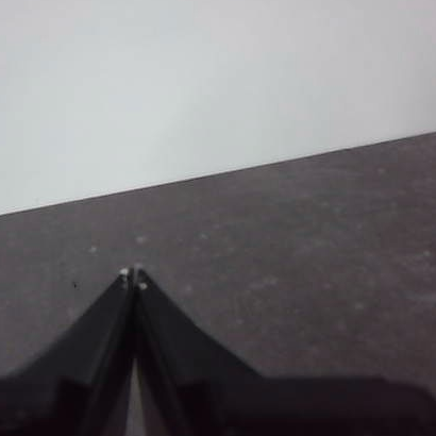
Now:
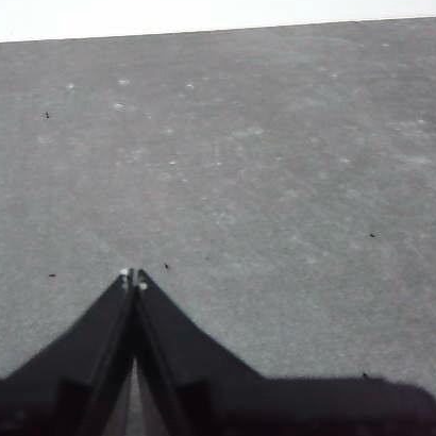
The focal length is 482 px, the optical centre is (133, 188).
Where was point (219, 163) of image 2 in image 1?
[240, 322]
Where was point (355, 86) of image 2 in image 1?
[358, 220]
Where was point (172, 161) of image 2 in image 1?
hidden
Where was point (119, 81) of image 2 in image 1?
[137, 239]
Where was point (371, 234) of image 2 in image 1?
hidden
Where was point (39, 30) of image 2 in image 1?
[61, 194]
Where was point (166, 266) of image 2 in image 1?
out of view
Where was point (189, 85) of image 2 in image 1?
[203, 236]
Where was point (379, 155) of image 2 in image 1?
[391, 297]
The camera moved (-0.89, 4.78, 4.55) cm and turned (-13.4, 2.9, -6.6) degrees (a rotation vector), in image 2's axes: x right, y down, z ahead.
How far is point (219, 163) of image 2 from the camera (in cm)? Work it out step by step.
Same point in image 1: (240, 322)
Lens distortion: small
Without the rotation = (240, 322) rotated by (13.4, -2.9, 6.6) degrees = (202, 215)
Parallax in y = 215 - 163 = 52 px
Pixels from centre = 215 - 188 = 27 px
Depth = (focal length × move down - pixels from centre × move ahead) / parallax = (482 × 4.78 - 27 × 4.55) / 52 = (2303.96 - 122.85) / 52 = 2181.11 / 52 = 41.9 cm
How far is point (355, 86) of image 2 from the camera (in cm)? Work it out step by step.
Same point in image 1: (358, 220)
Lens distortion: small
Without the rotation = (358, 220) rotated by (13.4, -2.9, 6.6) degrees = (332, 131)
Parallax in y = 131 - 86 = 45 px
Pixels from centre = 131 - 188 = -57 px
Depth = (focal length × move down - pixels from centre × move ahead) / parallax = (482 × 4.78 - (-57) × 4.55) / 45 = (2303.96 - (-259.35)) / 45 = 2563.31 / 45 = 57.0 cm
